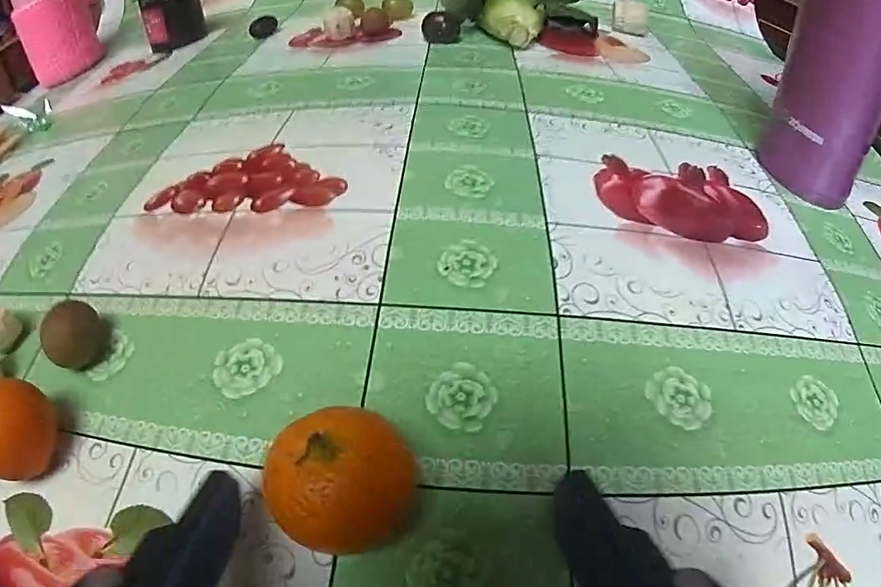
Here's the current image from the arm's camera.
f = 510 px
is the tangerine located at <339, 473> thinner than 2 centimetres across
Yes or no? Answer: no
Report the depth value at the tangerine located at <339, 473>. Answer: About 10.1 centimetres from the camera.
